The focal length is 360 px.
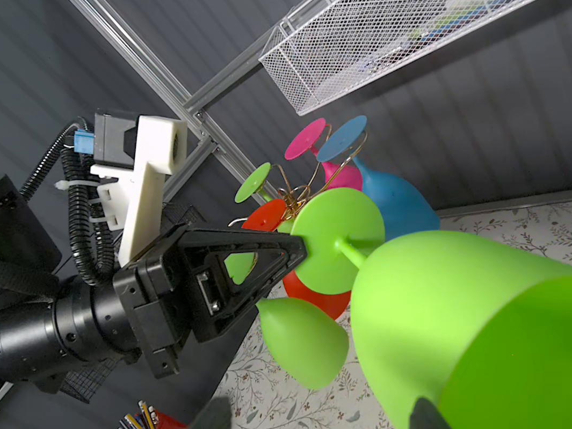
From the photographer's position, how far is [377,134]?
2.334 ft

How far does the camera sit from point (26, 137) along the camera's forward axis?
0.77 meters

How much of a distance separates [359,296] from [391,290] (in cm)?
2.3

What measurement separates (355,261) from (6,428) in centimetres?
79.5

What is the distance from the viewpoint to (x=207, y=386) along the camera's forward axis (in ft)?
3.03

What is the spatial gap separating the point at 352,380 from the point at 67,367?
497mm

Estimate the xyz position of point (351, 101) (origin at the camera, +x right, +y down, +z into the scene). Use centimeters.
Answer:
(12.9, -20.4, 68.7)

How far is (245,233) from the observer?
0.790 ft

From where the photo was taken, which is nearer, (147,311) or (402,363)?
(402,363)

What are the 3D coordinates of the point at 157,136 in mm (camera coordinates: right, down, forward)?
(-72, -41, 213)

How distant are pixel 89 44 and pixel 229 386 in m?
0.79

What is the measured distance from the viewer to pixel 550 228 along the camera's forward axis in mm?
536

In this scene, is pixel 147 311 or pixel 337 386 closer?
pixel 147 311

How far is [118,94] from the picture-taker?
878 mm

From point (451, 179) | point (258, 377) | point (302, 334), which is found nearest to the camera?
point (302, 334)

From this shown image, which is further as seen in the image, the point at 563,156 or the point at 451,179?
the point at 451,179

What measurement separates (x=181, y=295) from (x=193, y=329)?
0.03 m

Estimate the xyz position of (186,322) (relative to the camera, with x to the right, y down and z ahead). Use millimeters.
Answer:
(-60, 62, 230)

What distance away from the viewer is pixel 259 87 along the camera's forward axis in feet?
2.61

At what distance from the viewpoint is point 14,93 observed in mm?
765

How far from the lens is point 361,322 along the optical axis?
138mm

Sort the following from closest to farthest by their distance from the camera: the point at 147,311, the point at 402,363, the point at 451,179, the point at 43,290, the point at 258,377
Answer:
the point at 402,363, the point at 147,311, the point at 43,290, the point at 451,179, the point at 258,377

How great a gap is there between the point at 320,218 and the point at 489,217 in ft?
1.76
